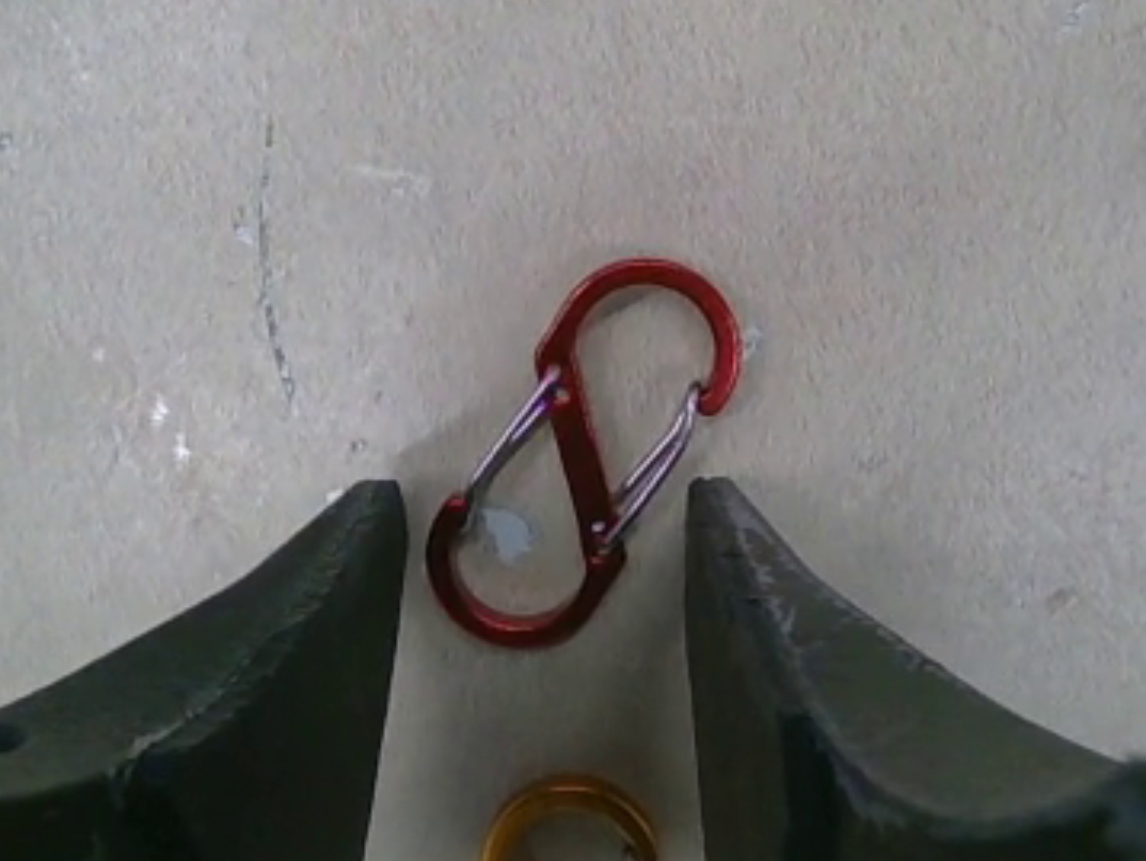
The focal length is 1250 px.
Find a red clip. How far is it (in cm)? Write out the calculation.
Position in the image: (606, 513)
Edge pixels: (470, 633), (696, 272)
Span in pixels = √((696 − 470)² + (633 − 272)²) = 426 px
Real span ≈ 5.2 cm
Depth = focal length × real span ÷ span in pixels = 1250 × 5.2 ÷ 426 = 15.3 cm
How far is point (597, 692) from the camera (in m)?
0.155
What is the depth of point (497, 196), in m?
0.151
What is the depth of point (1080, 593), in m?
0.152
